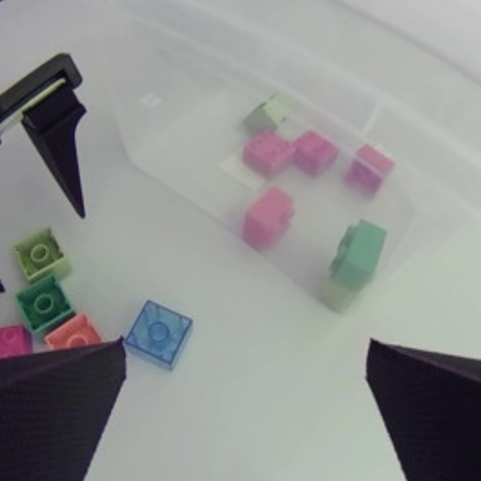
(1) Before the grasp: does the blue brick at pixel [155, 339] fit within a 7 cm grip aperture? Yes or no?
Solution: yes
(2) What's the distance from my viewpoint to the pink brick at pixel [270, 214] (cm)? No need to be exact.
Solution: Its depth is about 26 cm.
(3) Can you tell how far the blue brick at pixel [155, 339] is from the camera (cm)? No need to be exact.
Solution: Roughly 24 cm from the viewpoint.
